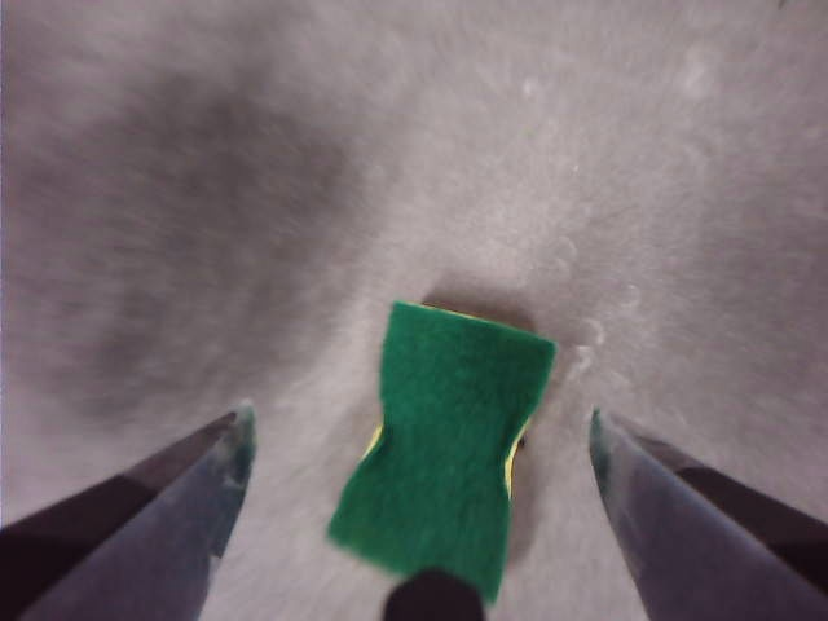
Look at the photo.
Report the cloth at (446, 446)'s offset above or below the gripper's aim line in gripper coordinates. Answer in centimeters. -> down: 5.9
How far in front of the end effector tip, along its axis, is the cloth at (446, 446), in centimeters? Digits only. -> 7.6
